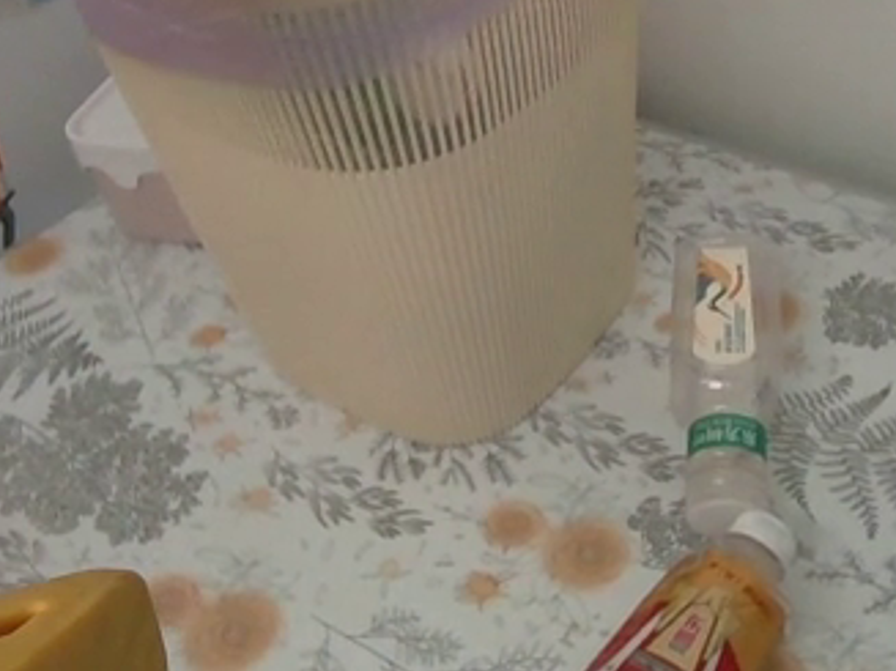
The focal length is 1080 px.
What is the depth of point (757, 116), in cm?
82.0
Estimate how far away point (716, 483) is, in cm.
51.3
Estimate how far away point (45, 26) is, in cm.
80.8
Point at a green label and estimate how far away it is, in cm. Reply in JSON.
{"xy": [716, 431], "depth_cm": 53.0}
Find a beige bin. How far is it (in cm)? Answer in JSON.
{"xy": [387, 124], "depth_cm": 44.0}
